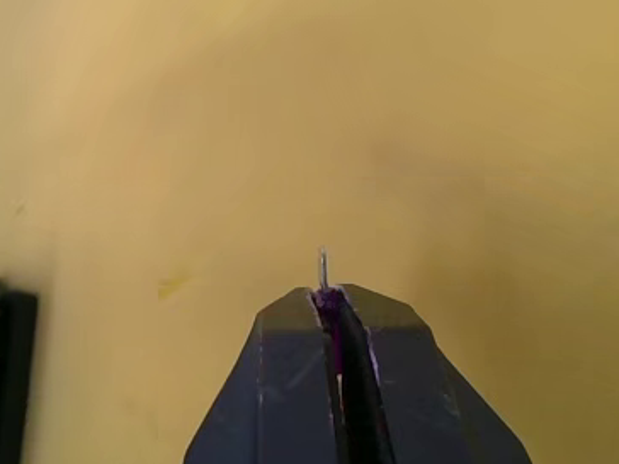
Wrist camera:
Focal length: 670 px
Depth estimate for point (215, 111), please.
Answer: 6.6 inches, roughly.
If I'm looking through this camera, how far away is point (499, 155)?
Answer: Close to 4.5 inches.
Range to point (480, 243)?
Answer: About 4.3 inches from the camera.
how far apart point (618, 189) and point (201, 228)
Answer: Roughly 3.5 inches in a straight line.
How far away from the viewer does point (201, 228) sit?
Answer: Looks like 6.1 inches.
